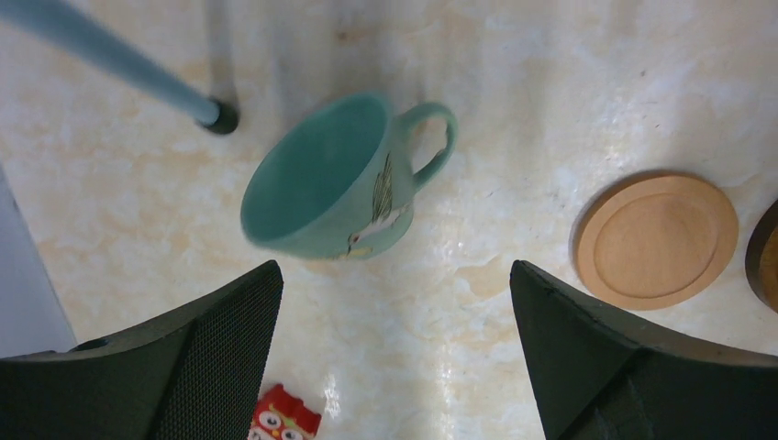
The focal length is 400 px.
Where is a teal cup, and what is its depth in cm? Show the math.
Pixel: (336, 176)
Opposite edges: (299, 256), (388, 102)
Size in pixels = √((388 - 299)² + (256 - 102)²) = 178 px
Actual size ≈ 8.8 cm
Distance from the camera = focal length · actual size / size in pixels = 400 · 8.8 / 178 = 19.8 cm
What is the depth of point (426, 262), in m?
0.26
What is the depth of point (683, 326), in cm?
26.0
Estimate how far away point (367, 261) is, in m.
0.26
